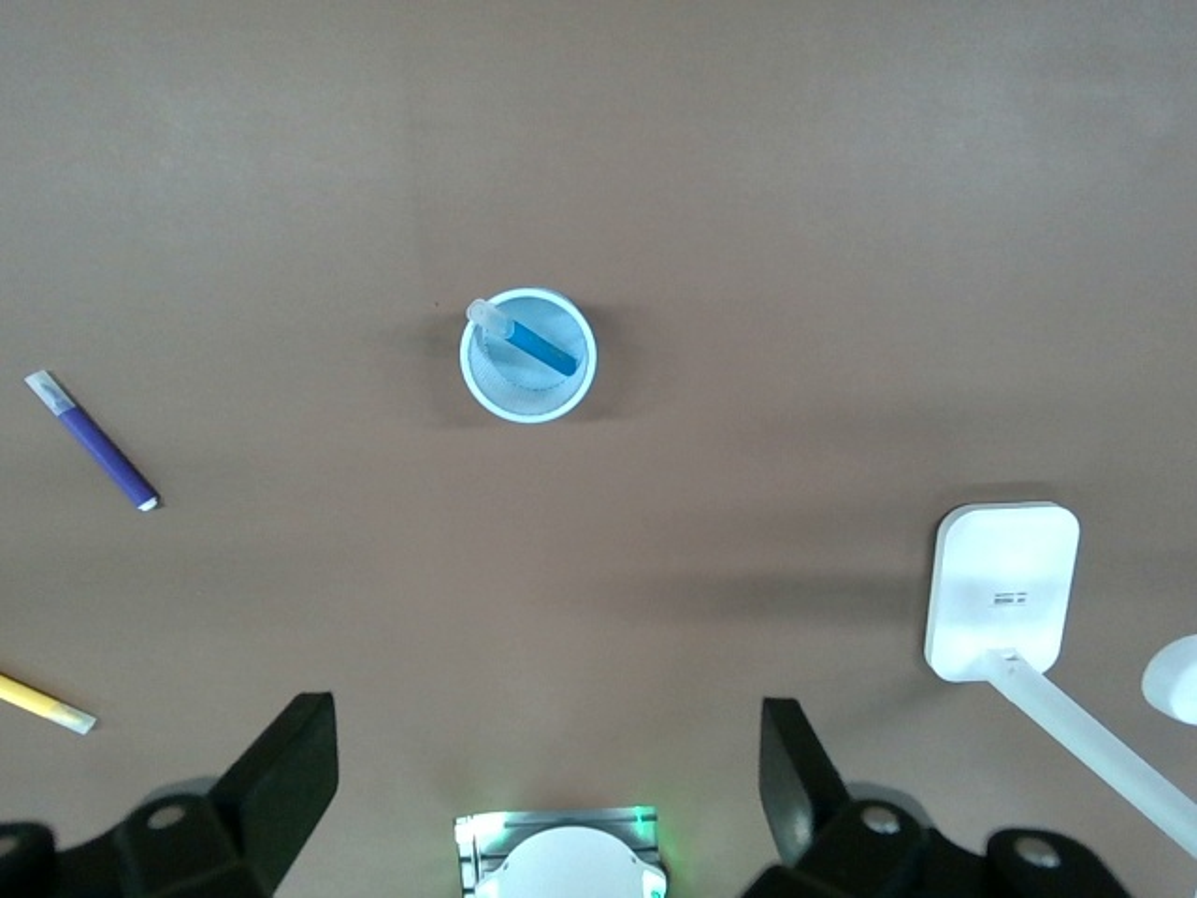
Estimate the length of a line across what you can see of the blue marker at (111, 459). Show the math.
True span ≈ 13.7 cm
Edges: (34, 373), (154, 508)
Apparent span = √((154 - 34)² + (508 - 373)²) = 181 px
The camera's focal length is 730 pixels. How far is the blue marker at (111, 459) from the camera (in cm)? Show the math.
Depth = focal length × true span / apparent span = 730 × 13.7 / 181 = 55.3 cm
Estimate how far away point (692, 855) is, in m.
0.719
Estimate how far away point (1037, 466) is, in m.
0.617
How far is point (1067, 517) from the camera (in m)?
0.612
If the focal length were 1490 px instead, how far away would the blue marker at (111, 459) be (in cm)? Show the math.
Depth = focal length × true span / apparent span = 1490 × 13.7 / 181 = 112.8 cm
